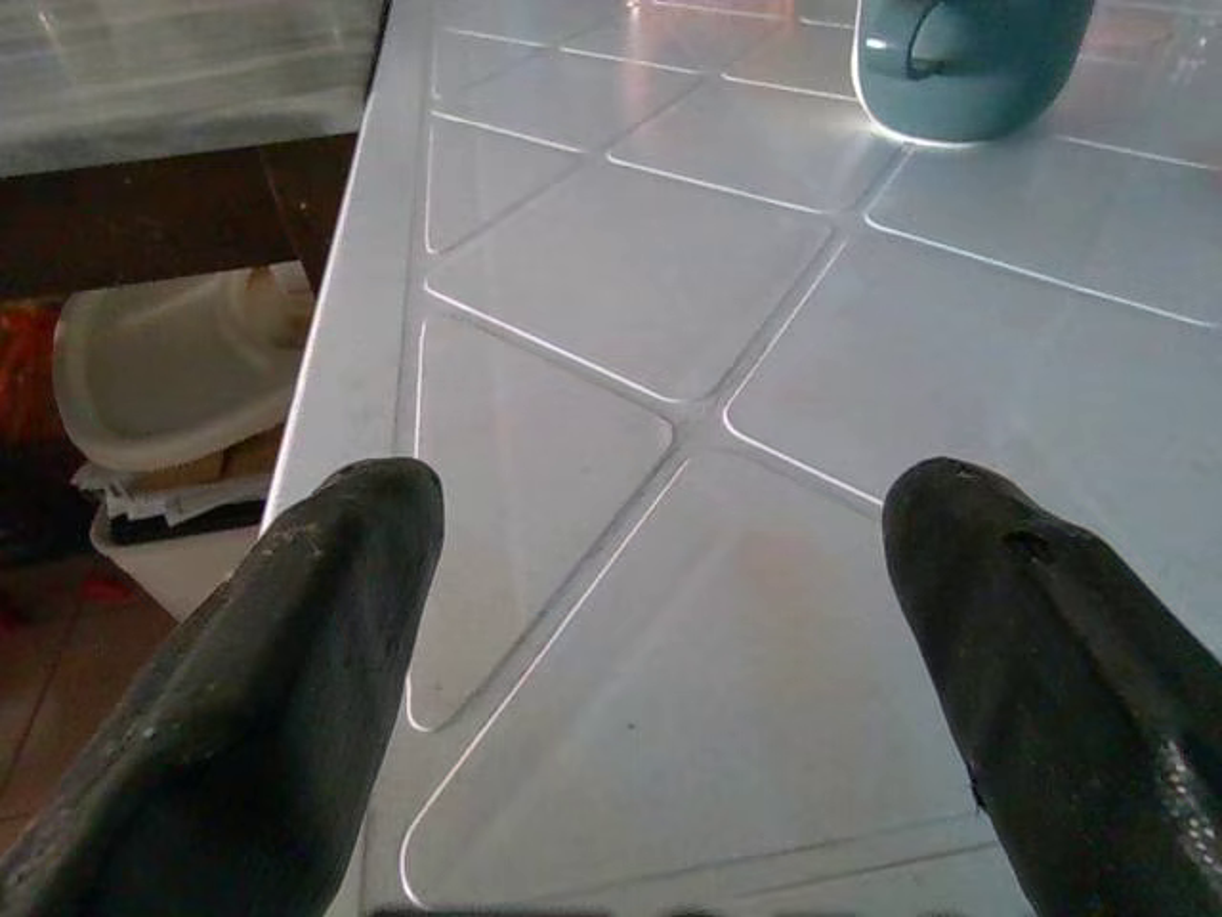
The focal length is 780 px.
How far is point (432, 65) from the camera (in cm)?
39.4
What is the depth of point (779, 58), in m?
0.36
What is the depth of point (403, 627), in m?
0.09
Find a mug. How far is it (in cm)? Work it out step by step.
Location: (970, 58)
Edges: (854, 72), (1070, 72)
Size in pixels = 1070 − 854 = 216 px
True size ≈ 7.2 cm
Distance = focal length × true size ÷ size in pixels = 780 × 7.2 ÷ 216 = 26.0 cm
